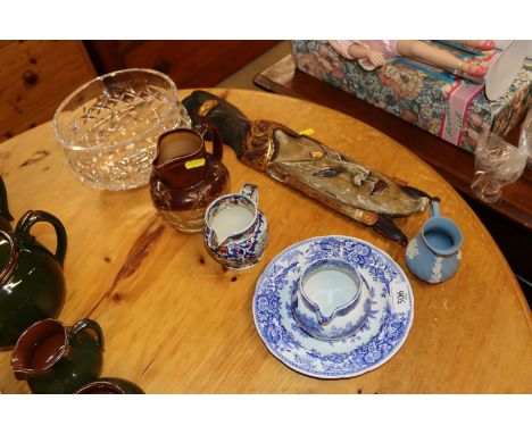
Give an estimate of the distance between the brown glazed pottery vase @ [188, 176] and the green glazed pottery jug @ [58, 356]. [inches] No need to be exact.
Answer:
12
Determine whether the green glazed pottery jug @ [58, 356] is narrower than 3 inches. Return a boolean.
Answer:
False
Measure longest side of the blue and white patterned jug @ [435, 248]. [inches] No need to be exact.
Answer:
4
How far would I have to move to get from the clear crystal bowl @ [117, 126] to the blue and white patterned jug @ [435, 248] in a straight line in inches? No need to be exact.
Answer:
22
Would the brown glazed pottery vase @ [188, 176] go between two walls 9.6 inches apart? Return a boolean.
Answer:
True
